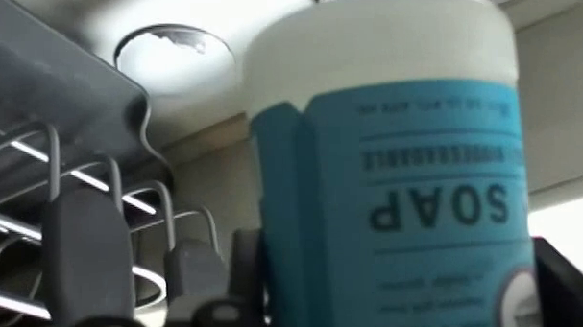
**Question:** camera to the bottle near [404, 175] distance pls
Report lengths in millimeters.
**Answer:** 136 millimeters

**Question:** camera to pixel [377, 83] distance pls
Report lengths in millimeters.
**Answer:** 140 millimeters

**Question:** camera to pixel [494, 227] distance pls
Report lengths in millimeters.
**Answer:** 137 millimeters

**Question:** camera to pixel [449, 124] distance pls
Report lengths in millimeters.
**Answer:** 138 millimeters

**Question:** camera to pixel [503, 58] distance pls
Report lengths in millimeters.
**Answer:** 149 millimeters

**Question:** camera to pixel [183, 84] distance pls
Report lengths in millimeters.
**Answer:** 327 millimeters

